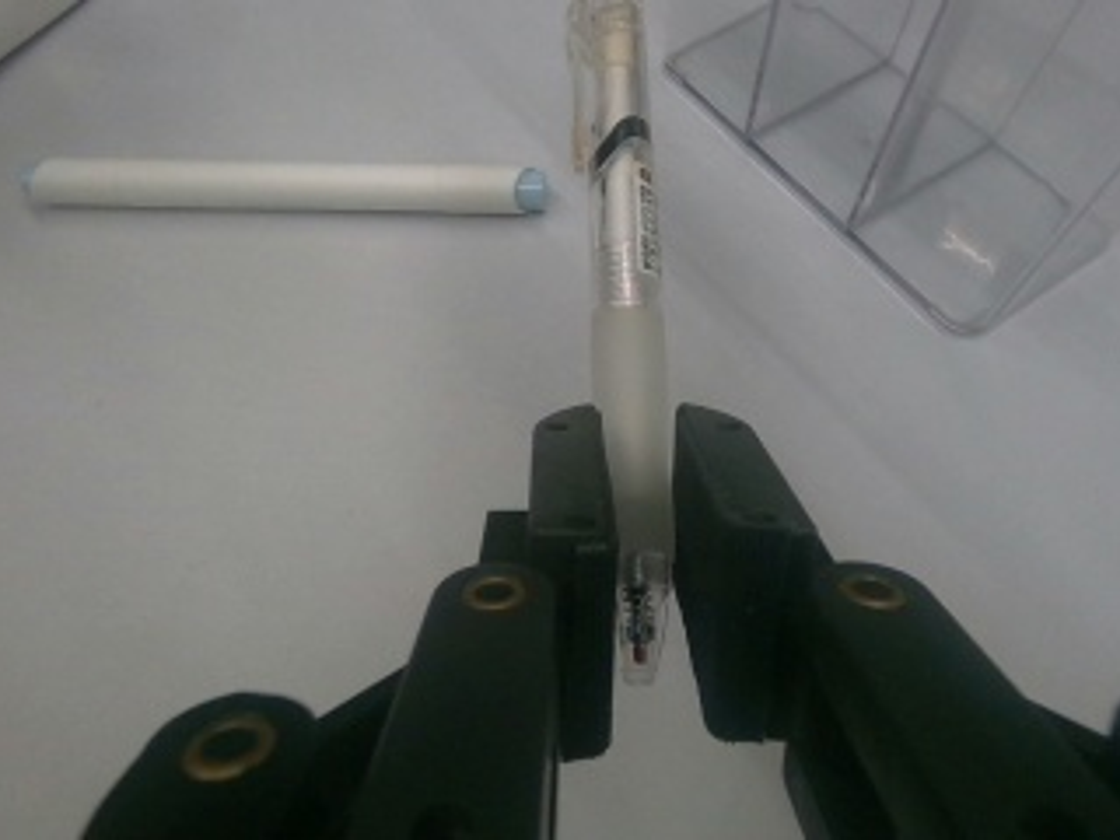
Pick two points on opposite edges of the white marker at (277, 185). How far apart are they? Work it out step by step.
True size ≈ 14.5 cm
Edges: (26, 181), (547, 191)
Size in the image = √((547 − 26)² + (191 − 181)²) = 521 px
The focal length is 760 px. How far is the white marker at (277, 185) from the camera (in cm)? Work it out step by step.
Distance = focal length × true size ÷ size in the image = 760 × 14.5 ÷ 521 = 21.2 cm
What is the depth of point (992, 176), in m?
0.204
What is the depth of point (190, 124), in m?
0.230
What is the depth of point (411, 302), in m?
0.198
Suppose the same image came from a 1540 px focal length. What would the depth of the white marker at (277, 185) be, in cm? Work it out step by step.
Distance = focal length × true size ÷ size in the image = 1540 × 14.5 ÷ 521 = 42.9 cm
